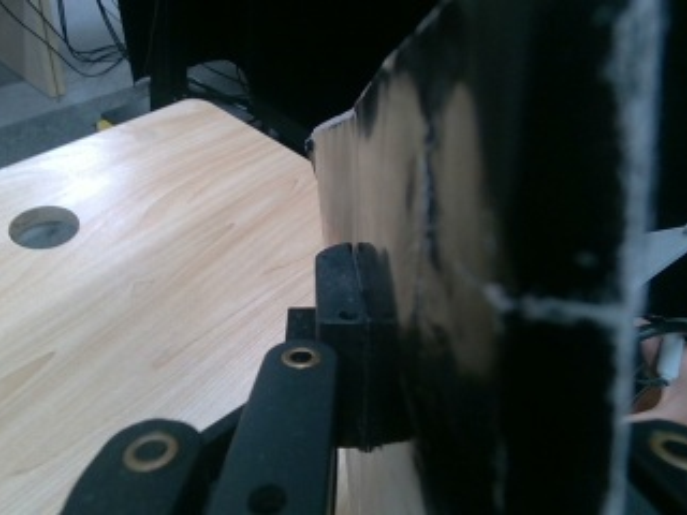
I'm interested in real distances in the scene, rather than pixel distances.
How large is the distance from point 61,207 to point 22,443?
0.658 ft

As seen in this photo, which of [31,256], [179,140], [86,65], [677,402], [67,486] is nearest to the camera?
[67,486]

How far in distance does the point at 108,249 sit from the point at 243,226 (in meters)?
0.113

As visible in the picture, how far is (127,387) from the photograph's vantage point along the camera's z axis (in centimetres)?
28.6

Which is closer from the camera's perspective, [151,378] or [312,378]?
[312,378]

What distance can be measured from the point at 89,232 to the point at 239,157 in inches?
6.82

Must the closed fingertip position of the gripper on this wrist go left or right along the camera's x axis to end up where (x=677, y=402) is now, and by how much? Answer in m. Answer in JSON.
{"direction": "right", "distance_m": 0.186}

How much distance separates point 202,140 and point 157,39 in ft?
3.297

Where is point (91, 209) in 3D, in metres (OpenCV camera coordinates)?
(-0.213, -0.041, 0.380)

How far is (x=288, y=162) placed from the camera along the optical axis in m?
0.496

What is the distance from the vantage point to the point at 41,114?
137.0 centimetres

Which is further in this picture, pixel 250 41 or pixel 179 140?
pixel 250 41

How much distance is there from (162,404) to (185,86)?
136.1cm

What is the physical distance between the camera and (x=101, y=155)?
0.429m

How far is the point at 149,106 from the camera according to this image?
1.519 m

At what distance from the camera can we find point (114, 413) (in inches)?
10.77

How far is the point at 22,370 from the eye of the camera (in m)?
0.276

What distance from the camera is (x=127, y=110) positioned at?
1.472m

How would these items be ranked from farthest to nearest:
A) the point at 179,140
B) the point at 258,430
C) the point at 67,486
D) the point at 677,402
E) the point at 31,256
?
1. the point at 179,140
2. the point at 31,256
3. the point at 677,402
4. the point at 67,486
5. the point at 258,430

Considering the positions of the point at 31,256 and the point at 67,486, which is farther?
the point at 31,256

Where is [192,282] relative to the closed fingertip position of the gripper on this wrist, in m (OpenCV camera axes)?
(-0.121, 0.012, 0.242)

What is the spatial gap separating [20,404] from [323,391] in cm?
28.0

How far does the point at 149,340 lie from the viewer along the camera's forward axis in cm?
31.2

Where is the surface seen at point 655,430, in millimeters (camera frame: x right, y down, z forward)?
(41, 23, 64)

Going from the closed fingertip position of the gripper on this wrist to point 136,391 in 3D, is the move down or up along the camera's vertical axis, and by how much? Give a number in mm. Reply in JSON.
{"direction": "down", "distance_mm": 77}

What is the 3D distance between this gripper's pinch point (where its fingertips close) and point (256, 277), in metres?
0.271

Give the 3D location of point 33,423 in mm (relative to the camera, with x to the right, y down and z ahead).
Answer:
(-180, 96, 257)
